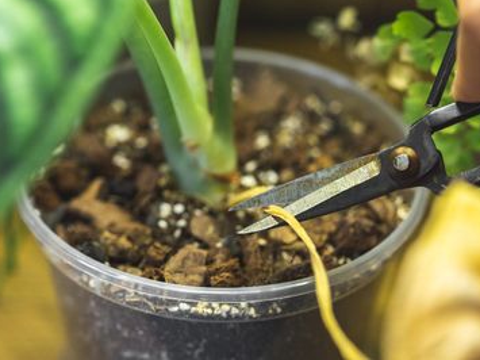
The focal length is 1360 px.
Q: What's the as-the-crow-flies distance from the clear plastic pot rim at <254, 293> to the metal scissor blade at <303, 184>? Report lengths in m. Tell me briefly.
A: It comes to 0.034 metres.
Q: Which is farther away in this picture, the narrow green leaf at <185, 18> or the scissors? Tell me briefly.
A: The narrow green leaf is deeper.
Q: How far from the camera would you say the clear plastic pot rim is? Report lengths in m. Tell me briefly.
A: Around 0.391 metres.
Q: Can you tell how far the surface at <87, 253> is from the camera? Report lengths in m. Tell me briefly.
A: 0.413 metres from the camera.
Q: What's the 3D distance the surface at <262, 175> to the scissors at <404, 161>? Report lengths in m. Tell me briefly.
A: 0.104 metres
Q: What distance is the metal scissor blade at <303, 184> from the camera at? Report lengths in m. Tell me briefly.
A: The depth is 0.390 metres.
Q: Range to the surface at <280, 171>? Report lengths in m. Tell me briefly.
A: 0.469 metres from the camera.
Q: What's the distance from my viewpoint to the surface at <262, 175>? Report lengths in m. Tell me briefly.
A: The depth is 0.467 metres.
